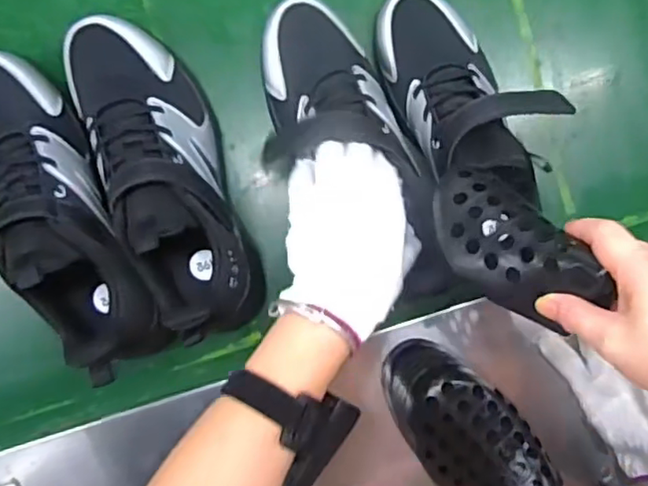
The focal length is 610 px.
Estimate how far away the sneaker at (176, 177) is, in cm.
53.0
